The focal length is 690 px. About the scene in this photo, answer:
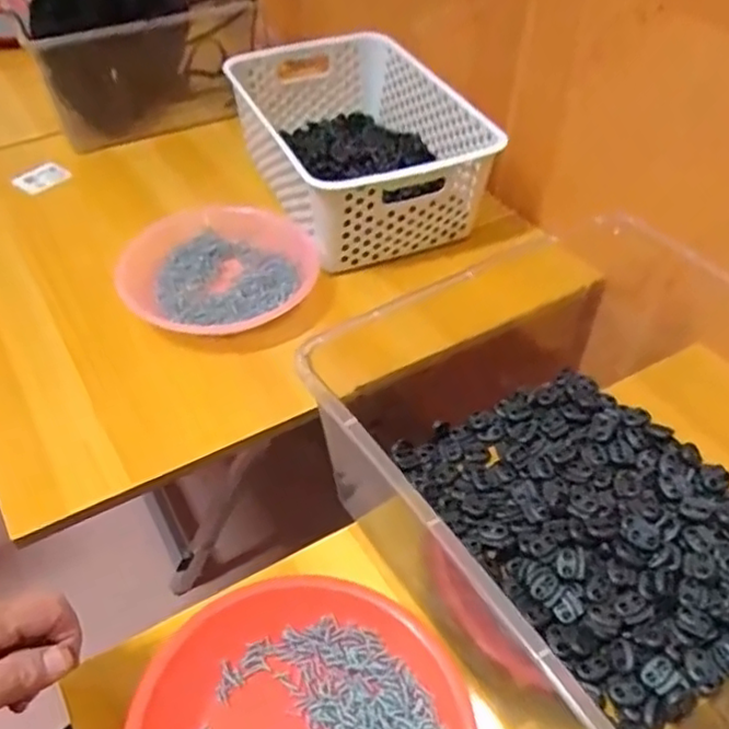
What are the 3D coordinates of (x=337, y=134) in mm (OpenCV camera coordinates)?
(-35, -288, 880)

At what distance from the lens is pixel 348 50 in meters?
0.844

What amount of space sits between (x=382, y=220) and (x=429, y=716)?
44.6 cm

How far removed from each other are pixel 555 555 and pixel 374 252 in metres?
0.363

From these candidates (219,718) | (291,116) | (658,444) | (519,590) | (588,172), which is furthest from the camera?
(291,116)

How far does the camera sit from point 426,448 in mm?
550

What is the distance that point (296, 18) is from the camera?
1.072 m

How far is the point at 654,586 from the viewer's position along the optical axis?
0.458 metres

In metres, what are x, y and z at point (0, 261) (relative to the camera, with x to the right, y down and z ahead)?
(-0.585, -0.166, 1.081)

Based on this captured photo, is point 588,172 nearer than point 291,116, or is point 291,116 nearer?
point 588,172

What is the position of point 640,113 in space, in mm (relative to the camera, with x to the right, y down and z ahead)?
(245, -223, 648)

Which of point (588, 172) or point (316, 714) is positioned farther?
point (588, 172)

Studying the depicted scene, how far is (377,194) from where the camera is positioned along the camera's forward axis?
2.144 feet

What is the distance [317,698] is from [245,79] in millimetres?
681

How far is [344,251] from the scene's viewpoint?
697mm

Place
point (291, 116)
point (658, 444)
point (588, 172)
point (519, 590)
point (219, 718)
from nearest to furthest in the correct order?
point (219, 718), point (519, 590), point (658, 444), point (588, 172), point (291, 116)

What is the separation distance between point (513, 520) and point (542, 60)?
43.4cm

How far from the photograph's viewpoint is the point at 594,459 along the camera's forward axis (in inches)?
21.38

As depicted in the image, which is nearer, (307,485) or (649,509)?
(649,509)

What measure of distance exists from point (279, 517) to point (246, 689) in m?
0.516

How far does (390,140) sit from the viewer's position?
84.0 centimetres

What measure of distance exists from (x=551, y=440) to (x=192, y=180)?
0.666 m

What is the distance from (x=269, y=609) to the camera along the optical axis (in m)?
0.439
